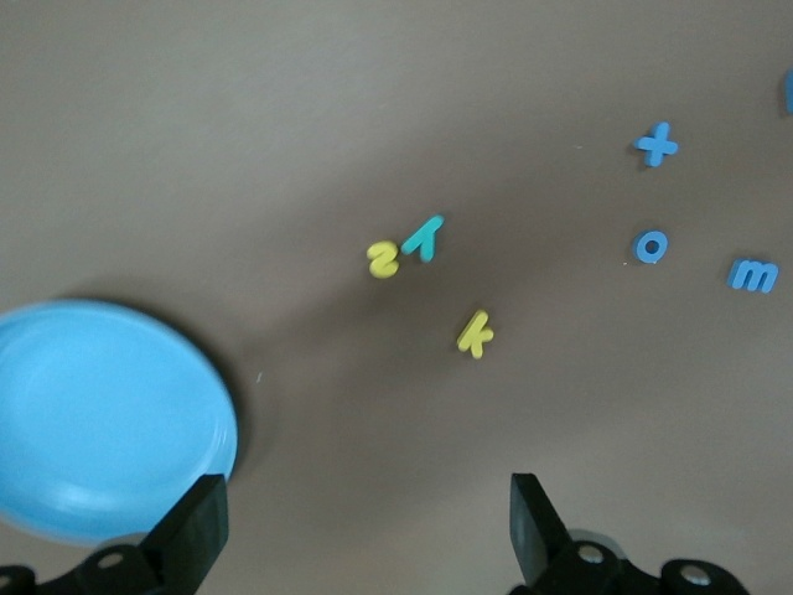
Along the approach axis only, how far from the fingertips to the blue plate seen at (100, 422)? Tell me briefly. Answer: 19.0 cm more.
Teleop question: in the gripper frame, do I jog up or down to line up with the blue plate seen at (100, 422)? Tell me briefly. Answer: It's down.
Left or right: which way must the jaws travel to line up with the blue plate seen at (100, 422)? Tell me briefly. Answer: The blue plate seen at (100, 422)? left.
